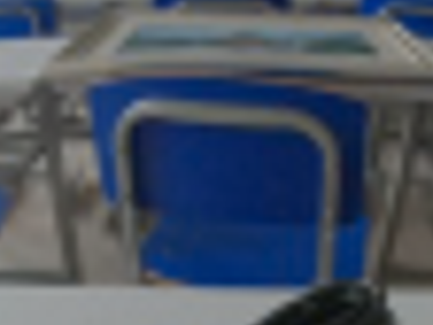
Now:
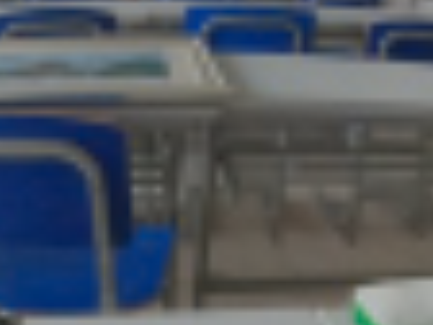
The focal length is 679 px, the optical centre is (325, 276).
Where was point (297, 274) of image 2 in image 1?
out of view
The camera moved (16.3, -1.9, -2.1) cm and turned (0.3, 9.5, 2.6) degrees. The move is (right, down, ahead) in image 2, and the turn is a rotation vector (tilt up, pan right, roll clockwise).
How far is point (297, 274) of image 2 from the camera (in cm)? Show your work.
Same point in image 1: out of view, so can't triangulate
Estimated depth ≈ 212.2 cm
